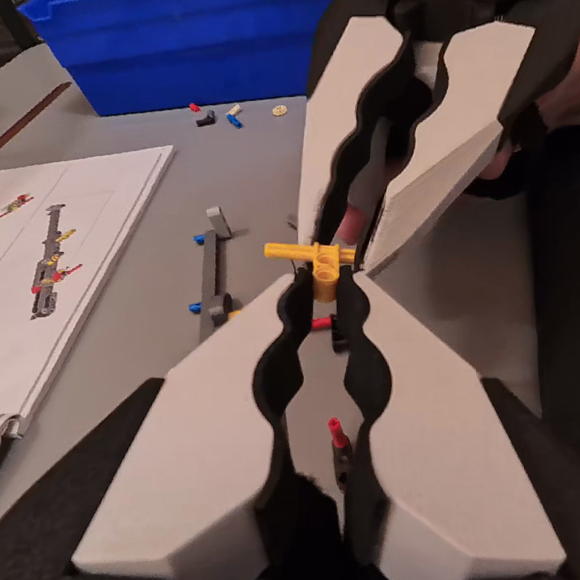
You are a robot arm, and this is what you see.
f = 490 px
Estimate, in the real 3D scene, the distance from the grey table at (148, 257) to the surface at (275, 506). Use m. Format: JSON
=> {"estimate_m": 0.289}
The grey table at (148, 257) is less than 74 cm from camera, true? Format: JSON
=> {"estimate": true}
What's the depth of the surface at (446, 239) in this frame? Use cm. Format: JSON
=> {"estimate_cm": 27.9}
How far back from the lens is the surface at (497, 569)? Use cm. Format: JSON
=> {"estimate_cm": 5.8}
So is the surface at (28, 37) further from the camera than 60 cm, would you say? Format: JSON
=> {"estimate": true}
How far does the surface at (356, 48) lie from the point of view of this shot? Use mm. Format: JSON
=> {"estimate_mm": 186}
